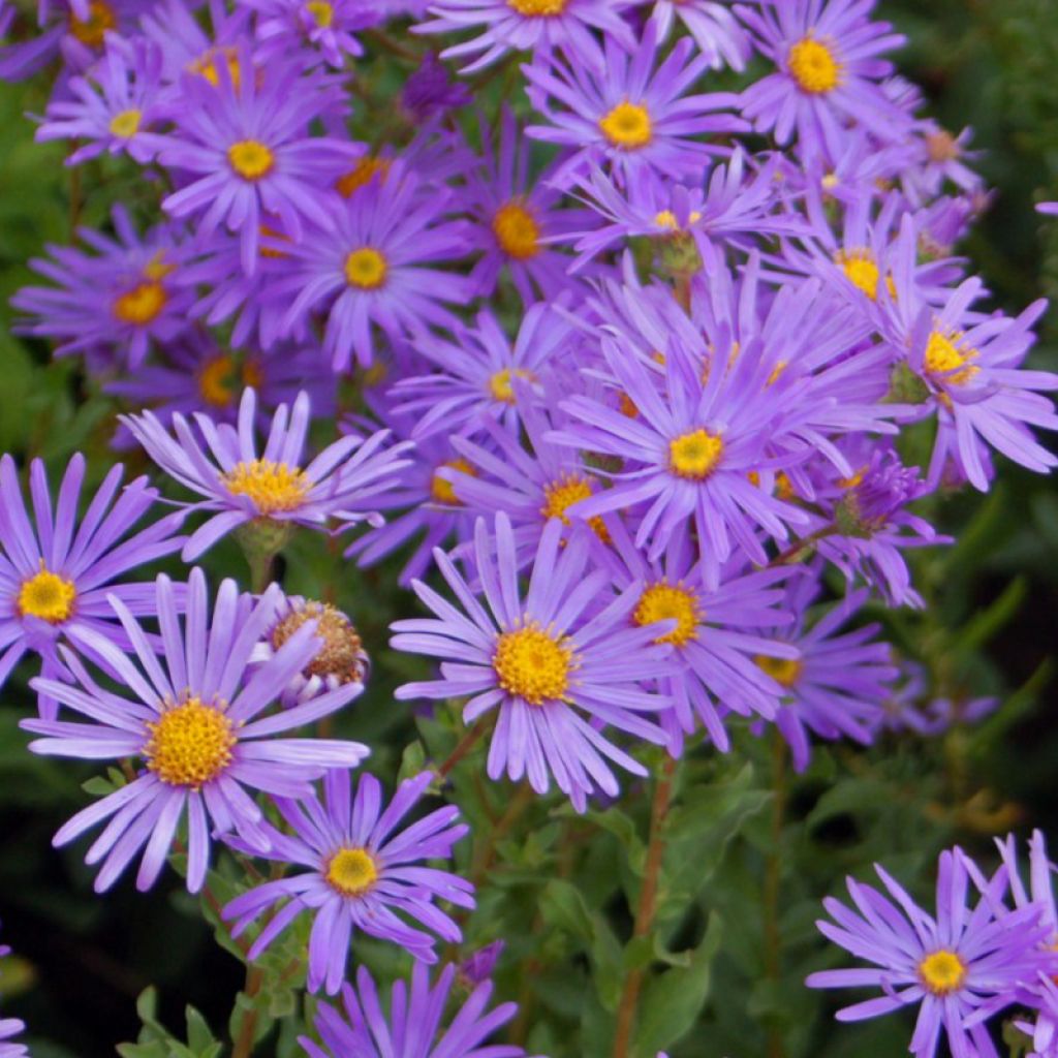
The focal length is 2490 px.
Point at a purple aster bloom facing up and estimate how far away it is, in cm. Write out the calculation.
Position in the image: (190, 732)
Edges: (86, 858), (308, 623)
Size in the image = sqrt((308 - 86)**2 + (858 - 623)**2) = 323 px
Real size ~ 4.3 cm
Distance = focal length * real size / size in the image = 2490 * 4.3 / 323 = 33.1 cm
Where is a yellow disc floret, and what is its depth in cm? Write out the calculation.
Position in the image: (189, 744)
Edges: (150, 770), (226, 717)
Size in the image = sqrt((226 - 150)**2 + (770 - 717)**2) = 93 px
Real size ~ 1.2 cm
Distance = focal length * real size / size in the image = 2490 * 1.2 / 93 = 32.1 cm
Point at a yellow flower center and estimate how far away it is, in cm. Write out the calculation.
Position in the image: (333, 638)
Edges: (291, 613), (362, 672)
Size in the image = sqrt((362 - 291)**2 + (672 - 613)**2) = 92 px
Real size ~ 1.3 cm
Distance = focal length * real size / size in the image = 2490 * 1.3 / 92 = 35.2 cm
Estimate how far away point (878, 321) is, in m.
0.371
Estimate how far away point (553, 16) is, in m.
0.430
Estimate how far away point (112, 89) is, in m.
0.443
